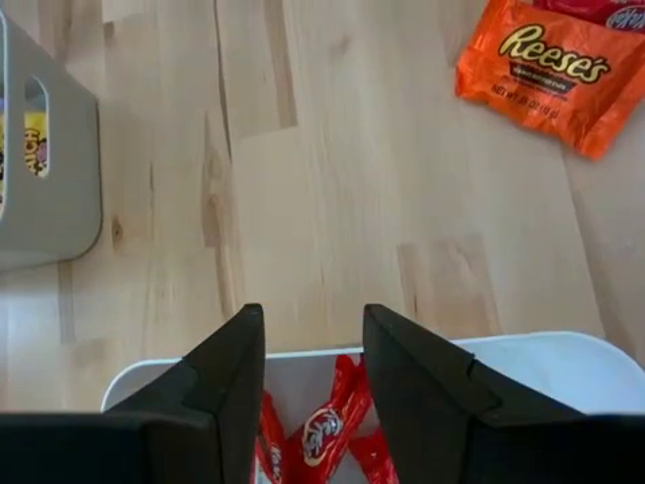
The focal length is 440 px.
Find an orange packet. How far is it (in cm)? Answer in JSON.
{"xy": [562, 73], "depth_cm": 20.2}
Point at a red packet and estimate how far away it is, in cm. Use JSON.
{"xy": [317, 442], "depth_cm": 20.5}
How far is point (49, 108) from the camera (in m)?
0.247
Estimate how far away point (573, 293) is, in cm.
20.6
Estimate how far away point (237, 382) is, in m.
0.069
